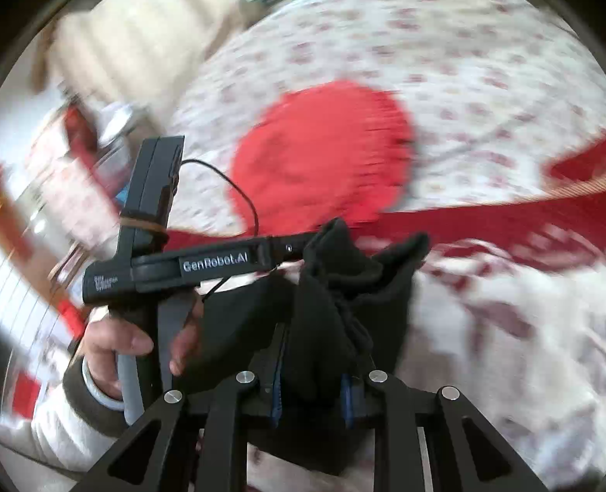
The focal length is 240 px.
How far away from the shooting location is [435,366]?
6.00 inches

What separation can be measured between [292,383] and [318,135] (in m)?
0.366

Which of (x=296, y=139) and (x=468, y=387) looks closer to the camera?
(x=468, y=387)

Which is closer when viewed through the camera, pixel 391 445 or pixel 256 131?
pixel 391 445

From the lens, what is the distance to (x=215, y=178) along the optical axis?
67.2cm

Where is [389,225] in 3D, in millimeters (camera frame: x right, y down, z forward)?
(119, -30, 316)

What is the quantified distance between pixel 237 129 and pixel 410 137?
1.560ft

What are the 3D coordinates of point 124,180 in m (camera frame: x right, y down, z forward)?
(-0.783, -0.312, 0.815)

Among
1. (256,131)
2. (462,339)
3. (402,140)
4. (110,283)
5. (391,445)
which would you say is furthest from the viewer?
(256,131)

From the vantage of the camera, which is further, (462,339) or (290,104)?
(290,104)

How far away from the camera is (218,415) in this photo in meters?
0.057

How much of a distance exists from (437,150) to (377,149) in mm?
133

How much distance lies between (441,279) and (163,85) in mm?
1231

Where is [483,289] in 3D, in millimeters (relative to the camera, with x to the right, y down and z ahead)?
(157, 34, 162)

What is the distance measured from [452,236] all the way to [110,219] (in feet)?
5.103

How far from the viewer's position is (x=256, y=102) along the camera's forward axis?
1.730 ft

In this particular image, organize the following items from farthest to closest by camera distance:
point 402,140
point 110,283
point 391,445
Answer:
point 402,140 → point 110,283 → point 391,445

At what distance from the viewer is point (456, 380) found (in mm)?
135

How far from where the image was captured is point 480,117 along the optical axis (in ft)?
0.951

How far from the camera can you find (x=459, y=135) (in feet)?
1.083

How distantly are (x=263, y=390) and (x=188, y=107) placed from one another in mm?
831

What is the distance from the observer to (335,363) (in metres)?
0.088

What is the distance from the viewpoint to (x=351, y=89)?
0.330m
